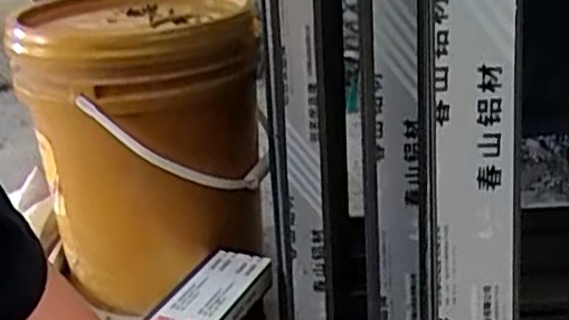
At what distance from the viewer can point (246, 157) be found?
0.901 m

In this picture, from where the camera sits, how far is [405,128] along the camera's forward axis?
1.934 feet

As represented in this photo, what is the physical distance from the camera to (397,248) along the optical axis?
0.611 meters

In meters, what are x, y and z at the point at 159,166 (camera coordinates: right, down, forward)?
(-0.137, 0.007, 0.843)

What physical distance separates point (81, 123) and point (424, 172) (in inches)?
16.64

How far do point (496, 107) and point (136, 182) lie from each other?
1.754 ft

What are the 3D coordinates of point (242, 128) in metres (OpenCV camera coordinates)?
(-0.050, -0.038, 0.902)

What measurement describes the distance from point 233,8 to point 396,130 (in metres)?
0.380

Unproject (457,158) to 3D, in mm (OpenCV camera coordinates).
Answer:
(97, -1, 421)

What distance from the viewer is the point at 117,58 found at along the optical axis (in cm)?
83.2

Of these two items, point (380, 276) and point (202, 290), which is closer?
point (380, 276)

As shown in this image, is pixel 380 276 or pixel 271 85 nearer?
pixel 380 276

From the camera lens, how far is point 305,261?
2.575ft

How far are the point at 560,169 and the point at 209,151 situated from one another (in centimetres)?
59.2

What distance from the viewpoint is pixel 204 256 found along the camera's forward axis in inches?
37.21

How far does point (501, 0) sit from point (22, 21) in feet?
2.074

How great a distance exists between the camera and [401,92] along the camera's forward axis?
584mm

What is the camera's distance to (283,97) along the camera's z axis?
0.747 metres

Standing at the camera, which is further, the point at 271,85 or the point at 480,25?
the point at 271,85

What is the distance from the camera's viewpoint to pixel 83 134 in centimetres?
84.0

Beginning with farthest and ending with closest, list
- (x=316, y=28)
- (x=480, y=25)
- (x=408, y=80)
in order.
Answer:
(x=316, y=28) → (x=408, y=80) → (x=480, y=25)

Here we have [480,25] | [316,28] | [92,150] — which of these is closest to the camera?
[480,25]

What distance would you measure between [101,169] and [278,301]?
0.259 meters
